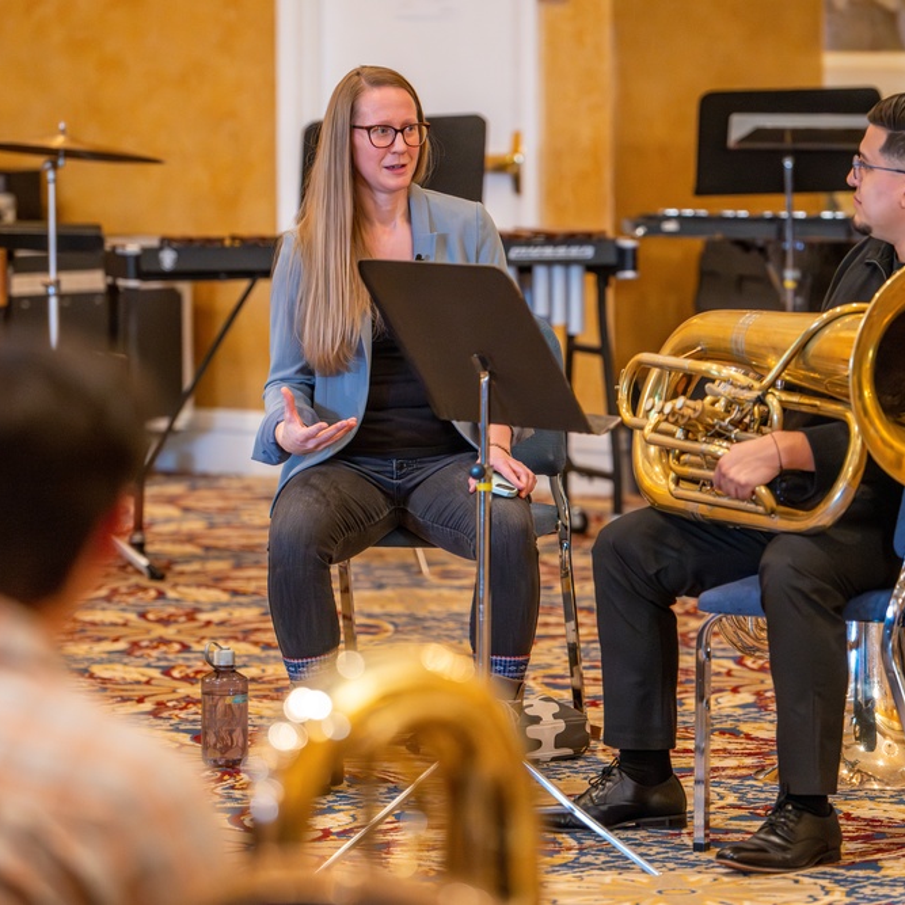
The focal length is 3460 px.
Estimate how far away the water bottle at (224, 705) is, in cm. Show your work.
Opposite edges: (224, 646), (224, 767)
Actual span ≈ 26.3 cm
Apparent span = 767 − 646 = 121 px
Distance = focal length × actual span / apparent span = 3460 × 26.3 / 121 = 752.0 cm
